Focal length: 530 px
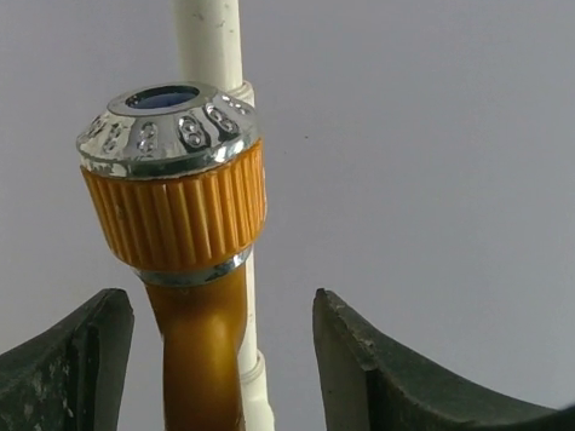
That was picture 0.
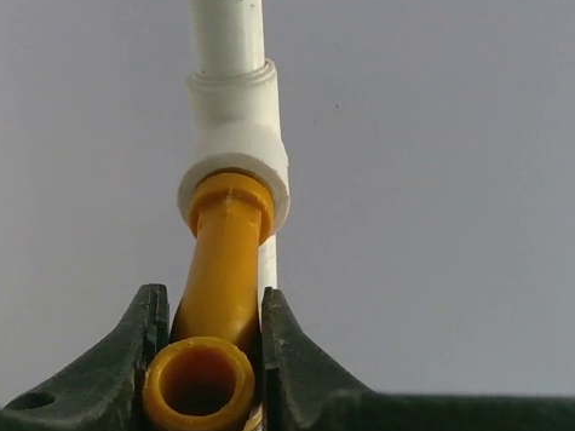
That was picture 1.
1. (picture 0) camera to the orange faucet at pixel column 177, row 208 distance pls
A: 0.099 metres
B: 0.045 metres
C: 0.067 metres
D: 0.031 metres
A
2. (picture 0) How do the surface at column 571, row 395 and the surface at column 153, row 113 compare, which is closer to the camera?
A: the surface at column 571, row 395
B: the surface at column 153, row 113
B
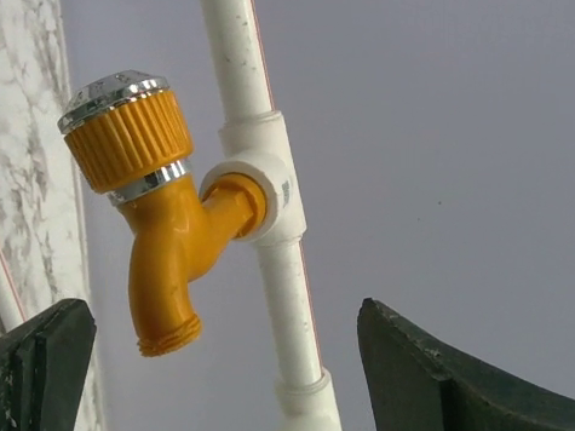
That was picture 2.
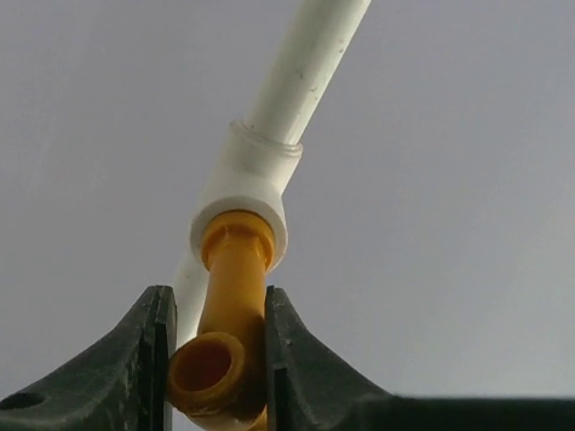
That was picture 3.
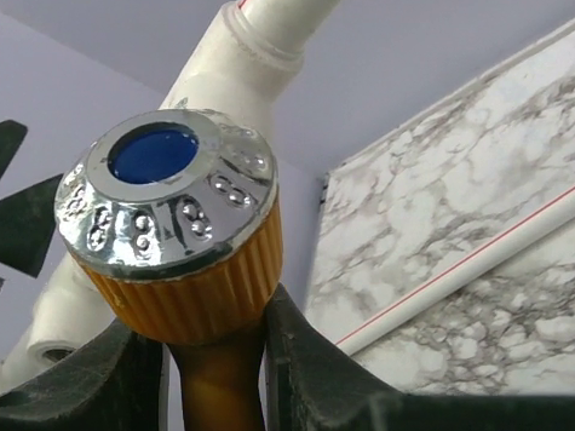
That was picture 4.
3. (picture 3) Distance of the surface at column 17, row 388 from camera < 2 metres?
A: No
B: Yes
B
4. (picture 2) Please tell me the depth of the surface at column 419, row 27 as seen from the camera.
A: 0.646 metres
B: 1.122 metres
A
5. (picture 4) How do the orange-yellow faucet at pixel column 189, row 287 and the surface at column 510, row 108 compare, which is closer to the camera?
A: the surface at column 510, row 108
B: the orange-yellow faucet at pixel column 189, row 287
B
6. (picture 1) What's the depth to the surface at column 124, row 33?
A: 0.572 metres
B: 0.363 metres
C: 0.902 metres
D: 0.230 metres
A
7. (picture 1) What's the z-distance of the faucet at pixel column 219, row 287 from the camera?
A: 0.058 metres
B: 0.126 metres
B
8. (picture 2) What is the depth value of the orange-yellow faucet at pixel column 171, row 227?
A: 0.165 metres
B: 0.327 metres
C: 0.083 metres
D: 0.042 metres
A
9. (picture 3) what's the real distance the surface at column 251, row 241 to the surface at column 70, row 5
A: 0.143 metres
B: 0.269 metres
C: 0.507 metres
C
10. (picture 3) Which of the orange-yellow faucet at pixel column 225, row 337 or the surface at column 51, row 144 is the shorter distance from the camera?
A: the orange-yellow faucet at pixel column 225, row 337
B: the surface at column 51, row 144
A
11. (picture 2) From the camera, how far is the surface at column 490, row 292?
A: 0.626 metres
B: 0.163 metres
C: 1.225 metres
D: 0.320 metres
A
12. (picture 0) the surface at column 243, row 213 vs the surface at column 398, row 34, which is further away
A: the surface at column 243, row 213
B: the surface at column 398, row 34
B
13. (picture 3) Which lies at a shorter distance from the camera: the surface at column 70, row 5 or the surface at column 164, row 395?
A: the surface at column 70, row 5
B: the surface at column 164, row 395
B
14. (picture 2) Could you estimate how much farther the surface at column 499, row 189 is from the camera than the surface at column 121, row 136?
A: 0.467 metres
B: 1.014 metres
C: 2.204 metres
A
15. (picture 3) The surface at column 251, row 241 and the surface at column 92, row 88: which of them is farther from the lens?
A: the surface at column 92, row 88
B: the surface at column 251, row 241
A
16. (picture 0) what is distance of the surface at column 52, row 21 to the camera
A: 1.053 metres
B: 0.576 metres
B
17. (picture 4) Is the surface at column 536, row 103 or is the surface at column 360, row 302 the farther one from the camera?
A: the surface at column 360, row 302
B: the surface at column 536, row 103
A
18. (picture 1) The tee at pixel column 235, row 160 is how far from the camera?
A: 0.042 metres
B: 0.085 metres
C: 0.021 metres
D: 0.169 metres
D
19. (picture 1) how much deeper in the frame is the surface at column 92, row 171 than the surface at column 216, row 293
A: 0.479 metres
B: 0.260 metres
A
